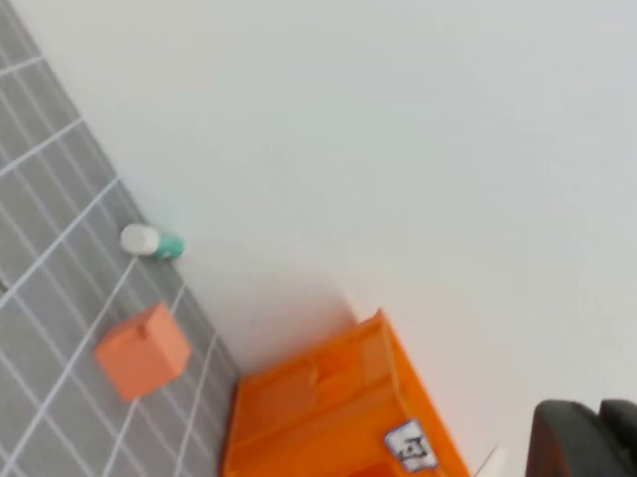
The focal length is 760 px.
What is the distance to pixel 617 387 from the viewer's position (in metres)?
0.618

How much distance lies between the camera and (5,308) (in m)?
0.359

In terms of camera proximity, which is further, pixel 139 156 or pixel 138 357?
pixel 139 156

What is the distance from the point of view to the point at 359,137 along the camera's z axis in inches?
21.71

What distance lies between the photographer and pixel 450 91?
1.784 ft

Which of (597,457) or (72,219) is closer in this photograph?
(597,457)

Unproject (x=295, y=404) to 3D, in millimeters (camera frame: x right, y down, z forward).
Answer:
(-15, 111, 508)

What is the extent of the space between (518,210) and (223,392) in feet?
0.838

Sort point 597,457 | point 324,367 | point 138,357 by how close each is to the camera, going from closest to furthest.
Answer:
point 597,457, point 138,357, point 324,367

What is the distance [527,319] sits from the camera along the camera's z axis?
601 millimetres

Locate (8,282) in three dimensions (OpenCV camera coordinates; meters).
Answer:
(-0.151, 0.022, 0.370)

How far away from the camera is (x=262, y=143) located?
55.3 centimetres

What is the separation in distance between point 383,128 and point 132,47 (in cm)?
18.4

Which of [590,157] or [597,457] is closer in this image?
[597,457]

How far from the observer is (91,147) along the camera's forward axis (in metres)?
0.539

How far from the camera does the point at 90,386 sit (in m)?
0.394

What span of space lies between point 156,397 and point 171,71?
22.9 centimetres

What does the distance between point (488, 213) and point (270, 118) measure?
17.5 cm

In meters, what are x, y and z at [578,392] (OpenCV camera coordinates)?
(0.207, 0.124, 0.619)

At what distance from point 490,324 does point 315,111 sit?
0.708 ft

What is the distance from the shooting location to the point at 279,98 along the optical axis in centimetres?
54.3

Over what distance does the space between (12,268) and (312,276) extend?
25.3 centimetres

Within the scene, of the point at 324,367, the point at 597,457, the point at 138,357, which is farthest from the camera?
the point at 324,367
